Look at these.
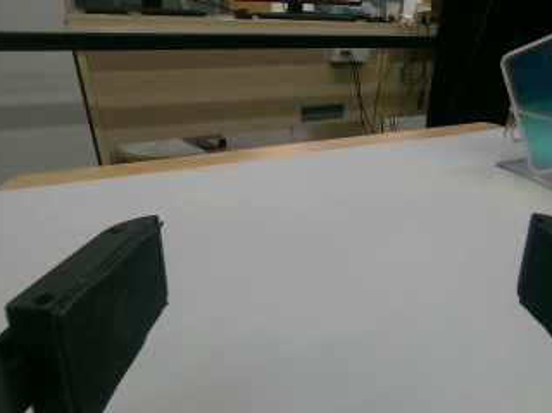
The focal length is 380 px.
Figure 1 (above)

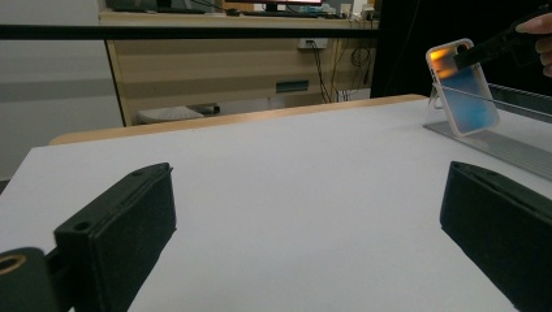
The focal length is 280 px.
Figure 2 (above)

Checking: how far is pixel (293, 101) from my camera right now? ~1.8 meters
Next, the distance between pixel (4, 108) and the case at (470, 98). ~1.5 meters
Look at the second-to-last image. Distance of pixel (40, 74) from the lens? ~1.2 meters
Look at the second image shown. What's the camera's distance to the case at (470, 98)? ~0.4 meters
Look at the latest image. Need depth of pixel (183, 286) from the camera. ~0.2 meters
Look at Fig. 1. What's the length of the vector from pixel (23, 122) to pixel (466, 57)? ~1.5 meters
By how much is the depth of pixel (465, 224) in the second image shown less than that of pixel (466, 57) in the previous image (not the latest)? 1.2 meters
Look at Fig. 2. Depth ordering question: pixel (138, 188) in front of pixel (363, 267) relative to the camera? yes
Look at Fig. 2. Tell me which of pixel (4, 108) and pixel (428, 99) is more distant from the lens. pixel (4, 108)
